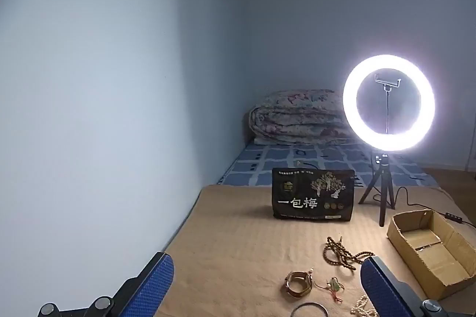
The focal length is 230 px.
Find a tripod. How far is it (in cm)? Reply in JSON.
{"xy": [383, 187], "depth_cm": 60.1}
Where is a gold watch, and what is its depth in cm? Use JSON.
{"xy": [298, 283], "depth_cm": 45.1}
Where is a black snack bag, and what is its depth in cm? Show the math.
Pixel: (313, 195)
Edges: (271, 192), (353, 195)
Apparent size = √((353 − 271)² + (195 − 192)²) = 82 px
Real size ≈ 23.8 cm
Depth = focal length × real size ÷ apparent size = 230 × 23.8 ÷ 82 = 66.8 cm
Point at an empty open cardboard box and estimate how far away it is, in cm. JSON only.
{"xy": [435, 251], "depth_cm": 46.0}
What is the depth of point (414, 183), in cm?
84.0
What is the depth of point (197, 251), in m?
0.56
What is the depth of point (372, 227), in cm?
60.2
